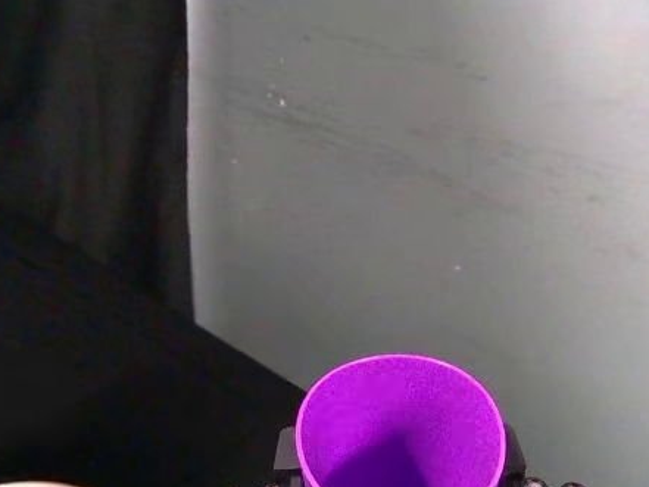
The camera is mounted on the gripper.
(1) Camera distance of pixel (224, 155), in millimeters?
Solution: approximately 943 millimeters
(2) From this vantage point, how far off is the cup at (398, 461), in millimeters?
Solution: approximately 166 millimeters
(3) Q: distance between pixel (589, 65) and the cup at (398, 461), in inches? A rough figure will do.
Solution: approximately 22 inches
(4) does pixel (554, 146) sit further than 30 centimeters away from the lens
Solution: yes
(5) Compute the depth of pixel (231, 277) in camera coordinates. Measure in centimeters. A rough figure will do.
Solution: approximately 101 centimeters
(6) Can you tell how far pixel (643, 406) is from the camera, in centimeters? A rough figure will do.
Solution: approximately 63 centimeters
